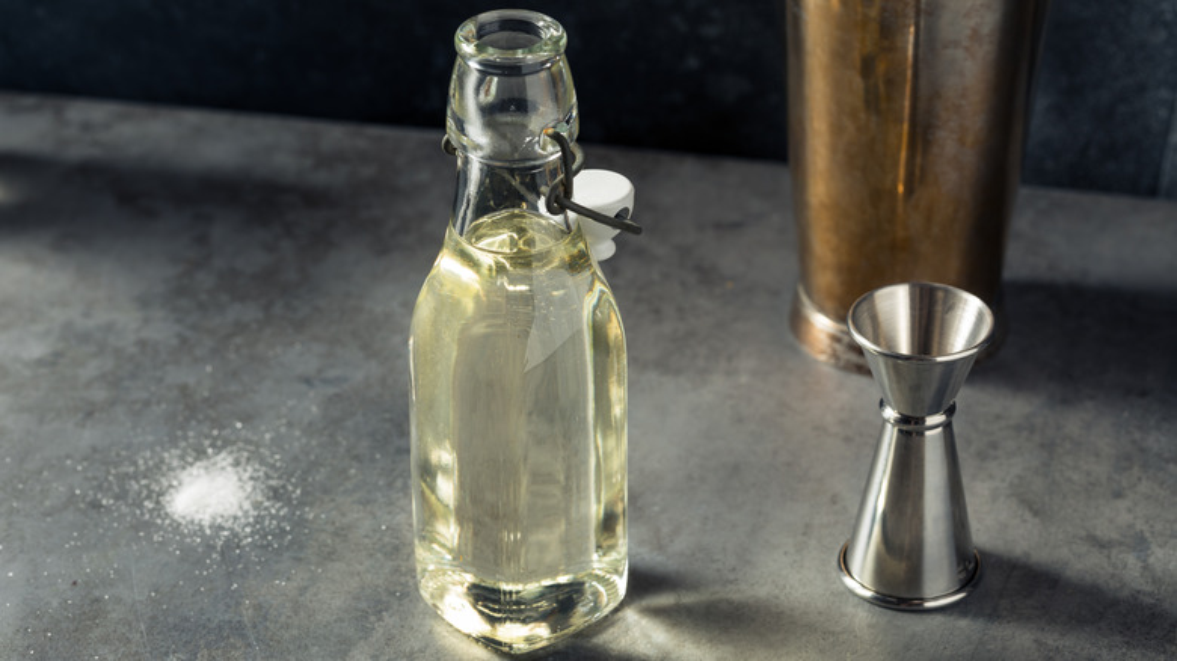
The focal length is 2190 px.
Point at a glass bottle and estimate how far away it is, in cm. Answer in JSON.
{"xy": [518, 364], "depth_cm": 62.7}
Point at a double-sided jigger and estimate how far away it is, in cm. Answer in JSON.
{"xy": [915, 448], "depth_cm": 66.9}
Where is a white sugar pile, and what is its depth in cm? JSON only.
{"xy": [213, 492], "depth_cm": 74.4}
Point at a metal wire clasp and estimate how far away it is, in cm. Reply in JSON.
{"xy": [565, 190], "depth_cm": 61.3}
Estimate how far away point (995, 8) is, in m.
0.739
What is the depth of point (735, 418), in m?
0.780
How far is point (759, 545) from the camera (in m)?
0.717
